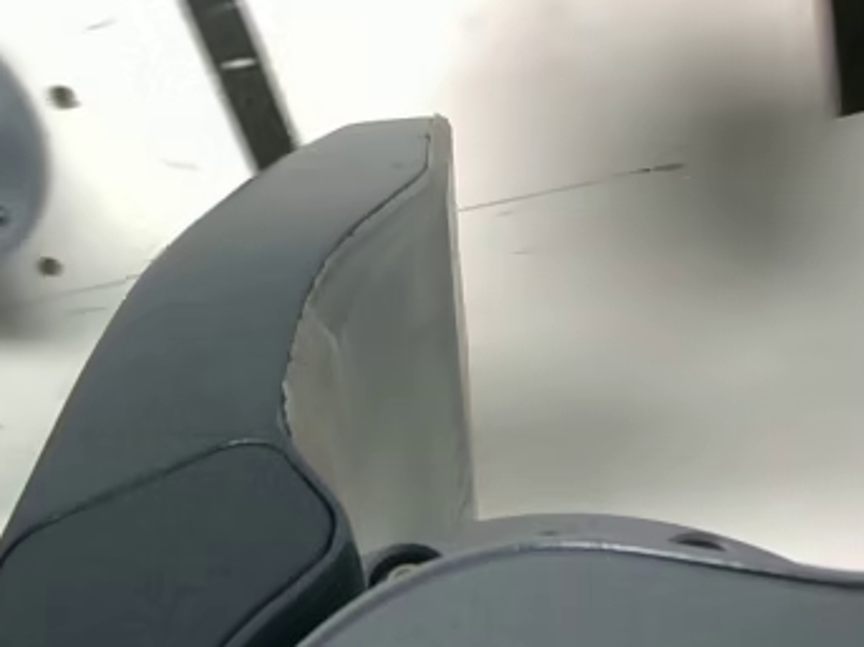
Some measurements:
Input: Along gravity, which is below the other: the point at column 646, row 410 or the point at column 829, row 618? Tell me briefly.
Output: It's the point at column 646, row 410.
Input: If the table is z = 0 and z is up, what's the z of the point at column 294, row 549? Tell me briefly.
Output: Its height is 250 mm.
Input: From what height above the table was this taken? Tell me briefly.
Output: The camera is at 296 mm.
